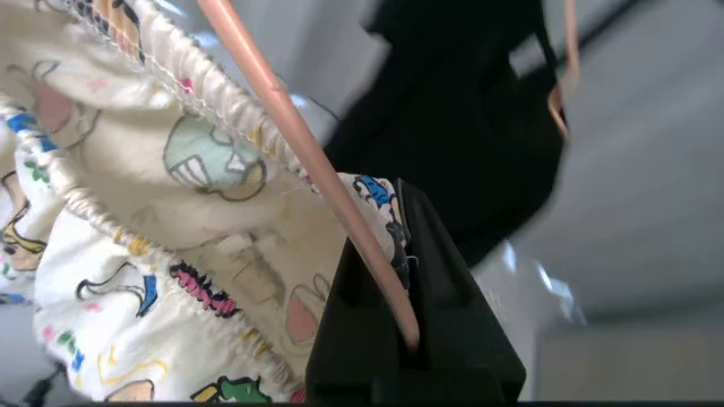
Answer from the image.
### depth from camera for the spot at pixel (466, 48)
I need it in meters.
approximately 0.461 meters

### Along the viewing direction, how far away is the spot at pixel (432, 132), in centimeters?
approximately 51.2 centimeters

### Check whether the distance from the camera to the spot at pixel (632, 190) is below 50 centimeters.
no

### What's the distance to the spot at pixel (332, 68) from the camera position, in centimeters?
approximately 130.9 centimeters

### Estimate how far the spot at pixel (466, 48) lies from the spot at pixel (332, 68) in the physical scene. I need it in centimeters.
approximately 92.4 centimeters

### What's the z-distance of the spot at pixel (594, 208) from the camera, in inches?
approximately 49.3 inches

